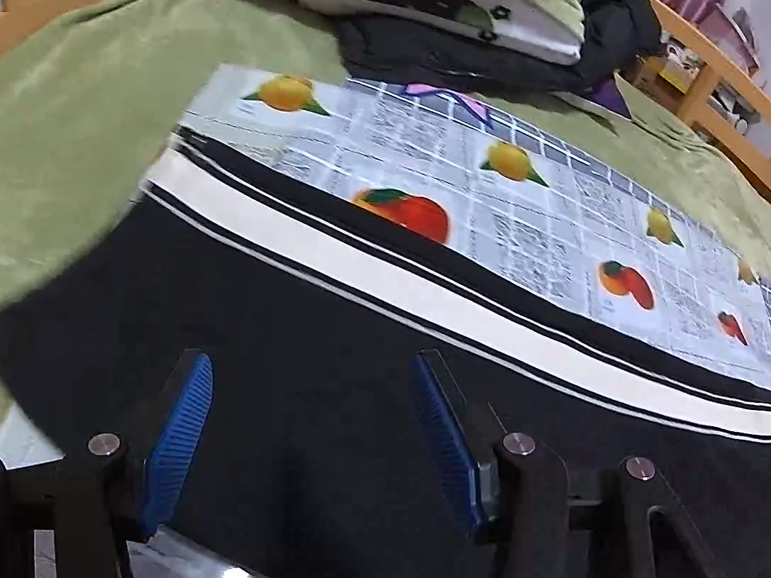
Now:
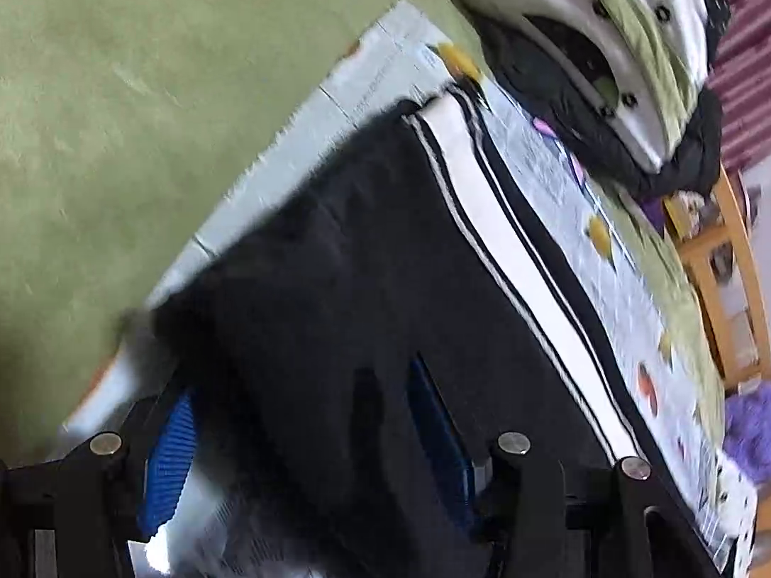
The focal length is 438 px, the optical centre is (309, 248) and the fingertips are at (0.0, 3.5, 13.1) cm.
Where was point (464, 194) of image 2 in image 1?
[217, 215]
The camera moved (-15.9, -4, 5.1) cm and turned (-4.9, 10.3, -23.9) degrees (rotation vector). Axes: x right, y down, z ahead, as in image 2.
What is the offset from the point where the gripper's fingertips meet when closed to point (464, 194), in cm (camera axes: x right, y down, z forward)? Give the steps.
Same point in image 1: (217, 215)
Lens distortion: small
With the camera's turn undone = (217, 215) rotated by (4.9, -10.3, 23.9) degrees = (162, 121)
Disparity in x = 162 - 464 = -302 px
Pixels from centre = 162 - 309 = -147 px
Depth = (focal length * move right - pixels from centre * move ahead) / disparity = (438 * (-15.9) - (-147) * 5.1) / (-302) = (-6964.2 - (-749.7)) / (-302) = -6214.5 / (-302) = 20.6 cm
Right of the camera ≈ 7.7 cm
Down from the camera ≈ -2.7 cm
Offset = (right, down, depth) - fingertips = (7.7, -2.7, 20.6) - (0.0, 3.5, 13.1) = (7.7, -6.2, 7.5) cm
Is that point where the fingertips would close? no
